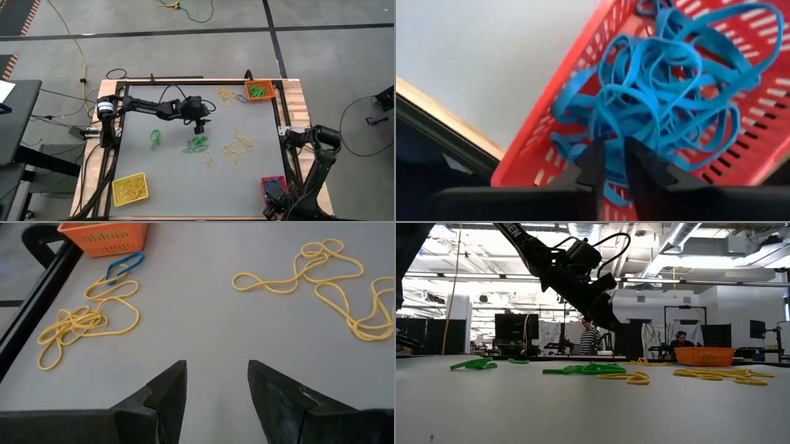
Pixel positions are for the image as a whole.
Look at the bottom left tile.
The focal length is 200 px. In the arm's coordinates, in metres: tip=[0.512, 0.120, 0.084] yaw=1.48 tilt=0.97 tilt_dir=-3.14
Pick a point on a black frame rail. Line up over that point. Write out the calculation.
Black frame rail: at (37, 284)
Spot straight below the gripper: (223, 410)
Offset right in the picture ≈ -0.255 m
Offset up in the picture ≈ 0.179 m
Picture right, in the arm's axes = (cos(yaw), sin(yaw)) = (cos(1.48), sin(1.48)) = (0.091, 0.996)
Picture up, in the arm's axes = (-sin(yaw), cos(yaw)) = (-0.996, 0.091)
Move = offset right · picture right + offset up · picture up = -0.255 · (0.091, 0.996) + 0.179 · (-0.996, 0.091) = (-0.201, -0.238) m
New position = tip + move = (0.512, 0.120) + (-0.201, -0.238) = (0.311, -0.118) m
Distance to move = √((-0.201)² + (-0.238)²) = 0.312 m
Lined up already (within 0.02 m)? 0.312 ≥ 0.02, so no
